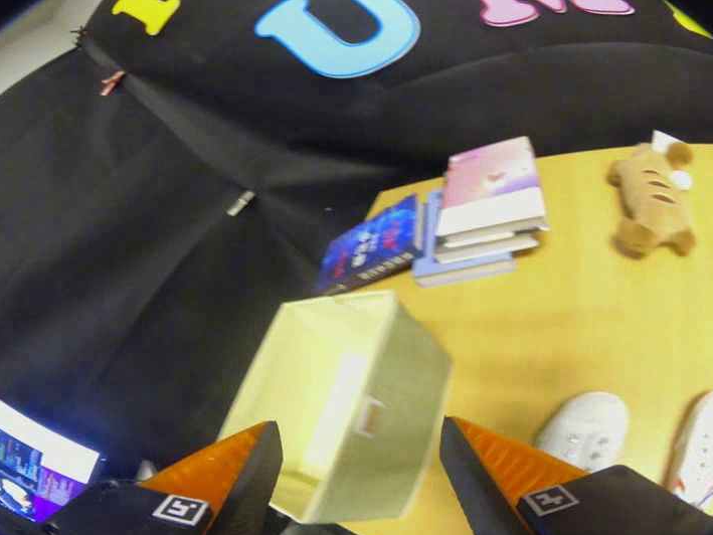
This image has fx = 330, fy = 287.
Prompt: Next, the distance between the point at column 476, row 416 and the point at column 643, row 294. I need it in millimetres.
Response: about 278 mm

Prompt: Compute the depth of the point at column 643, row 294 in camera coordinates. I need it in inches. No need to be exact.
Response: about 11 in

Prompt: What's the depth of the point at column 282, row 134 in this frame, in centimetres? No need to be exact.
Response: about 91 cm

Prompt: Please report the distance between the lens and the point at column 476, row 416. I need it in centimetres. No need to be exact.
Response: about 35 cm

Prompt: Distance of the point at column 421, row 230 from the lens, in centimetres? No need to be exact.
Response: about 58 cm

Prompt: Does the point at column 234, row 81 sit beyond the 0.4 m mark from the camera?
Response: yes

